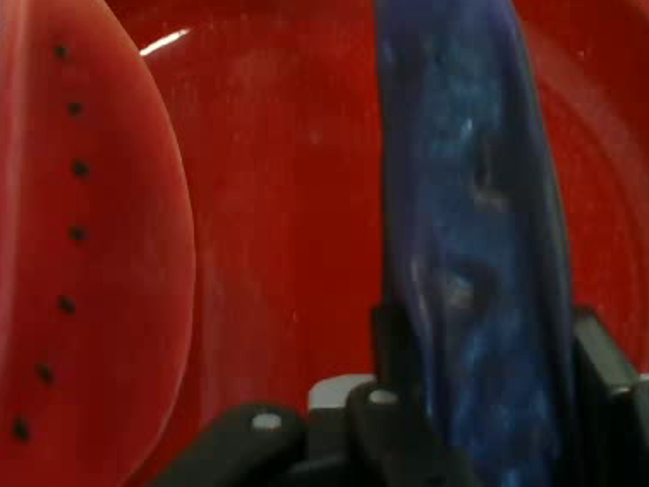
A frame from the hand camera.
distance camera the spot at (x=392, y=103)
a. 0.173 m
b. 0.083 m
a. 0.173 m
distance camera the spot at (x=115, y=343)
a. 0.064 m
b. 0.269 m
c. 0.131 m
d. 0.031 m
b. 0.269 m
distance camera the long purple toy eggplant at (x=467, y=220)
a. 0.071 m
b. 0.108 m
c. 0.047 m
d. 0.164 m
d. 0.164 m
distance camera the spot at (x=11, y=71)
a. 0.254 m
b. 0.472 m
a. 0.254 m
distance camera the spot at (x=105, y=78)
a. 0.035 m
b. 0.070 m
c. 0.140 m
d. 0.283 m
d. 0.283 m
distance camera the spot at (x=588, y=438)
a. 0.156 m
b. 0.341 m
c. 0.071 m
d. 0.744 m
a. 0.156 m
